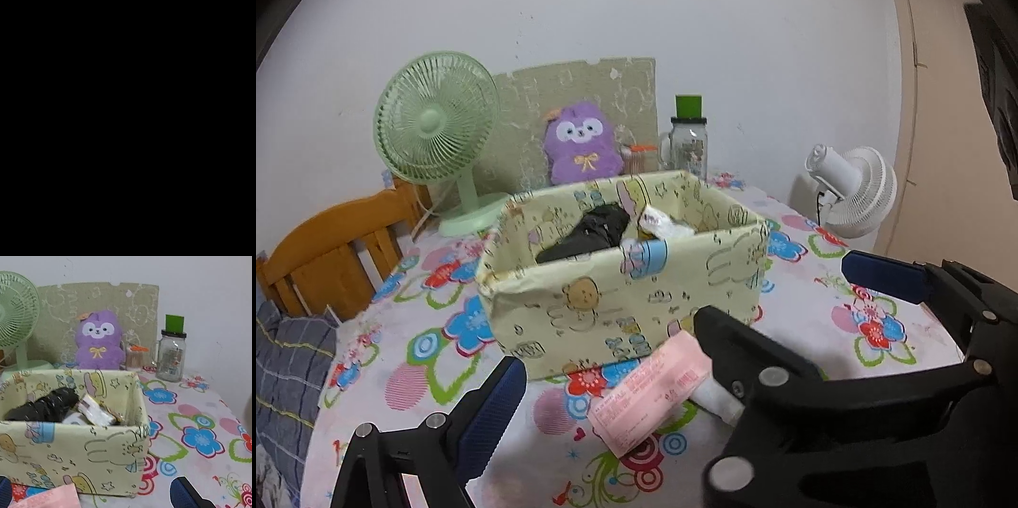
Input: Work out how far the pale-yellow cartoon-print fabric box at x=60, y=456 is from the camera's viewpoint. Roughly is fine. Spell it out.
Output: one hundred sixty-six millimetres
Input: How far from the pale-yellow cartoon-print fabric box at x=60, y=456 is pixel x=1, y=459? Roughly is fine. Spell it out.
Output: seventy-five millimetres
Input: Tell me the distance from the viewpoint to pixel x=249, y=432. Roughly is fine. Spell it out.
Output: seven hundred ninety-eight millimetres
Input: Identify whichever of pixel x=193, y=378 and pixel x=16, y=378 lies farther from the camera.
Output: pixel x=193, y=378
